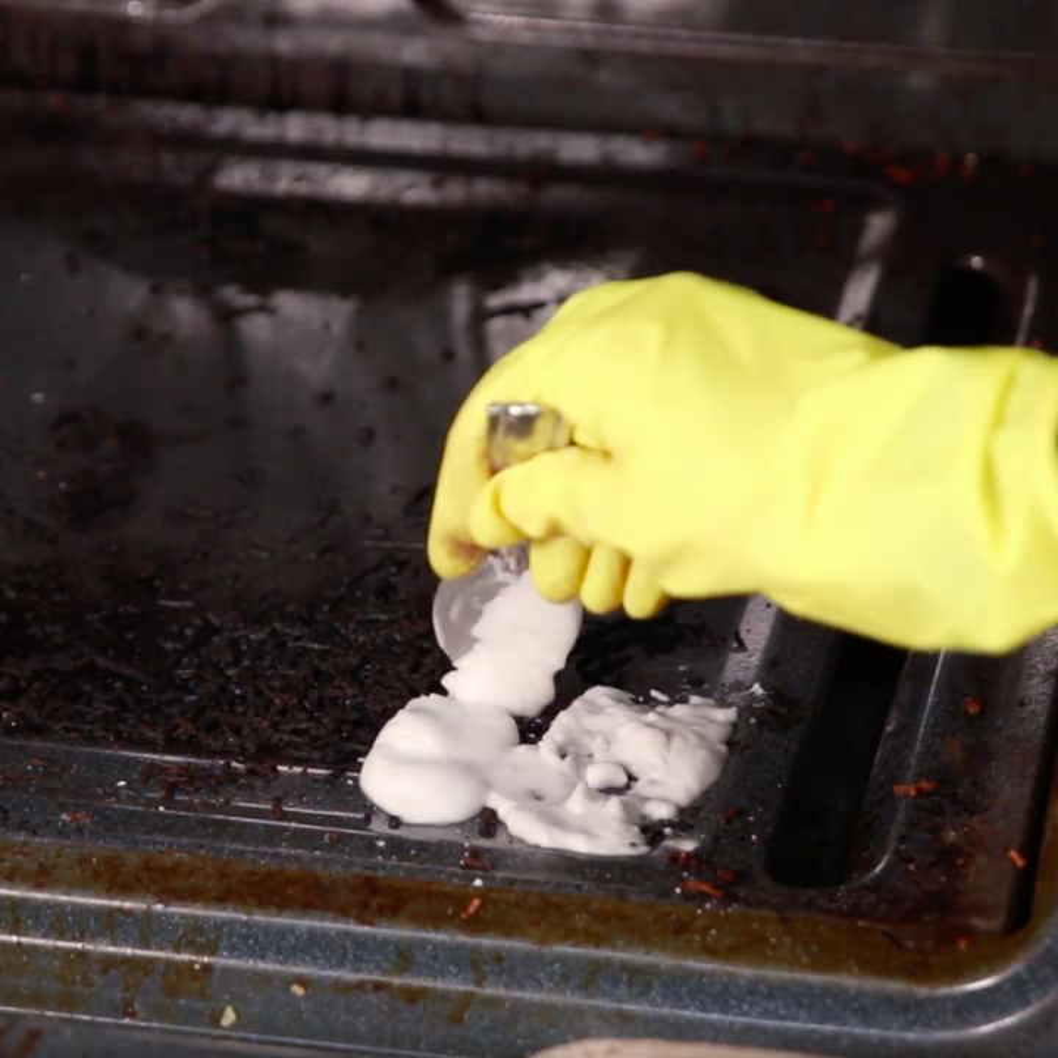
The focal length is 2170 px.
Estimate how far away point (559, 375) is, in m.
0.639
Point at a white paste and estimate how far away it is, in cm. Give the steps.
Location: (554, 767)
Edge pixels: (387, 726), (722, 764)
Apparent size = sqrt((722 - 387)**2 + (764 - 726)**2) = 337 px
Actual size ~ 11.0 cm
Distance from the camera = focal length * actual size / apparent size = 2170 * 11.0 / 337 = 70.8 cm
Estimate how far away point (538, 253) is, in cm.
93.7
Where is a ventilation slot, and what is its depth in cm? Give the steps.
Location: (864, 663)
Edge pixels: (798, 883), (979, 262)
Apparent size = sqrt((979 - 798)**2 + (883 - 262)**2) = 647 px
Actual size ~ 22.0 cm
Distance from the camera = focal length * actual size / apparent size = 2170 * 22.0 / 647 = 73.8 cm
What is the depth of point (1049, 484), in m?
0.557
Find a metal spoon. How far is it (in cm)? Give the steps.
Location: (507, 563)
Edge pixels: (451, 660), (537, 404)
Apparent size = sqrt((537 - 451)**2 + (660 - 404)**2) = 270 px
Actual size ~ 9.3 cm
Distance from the camera = focal length * actual size / apparent size = 2170 * 9.3 / 270 = 74.7 cm
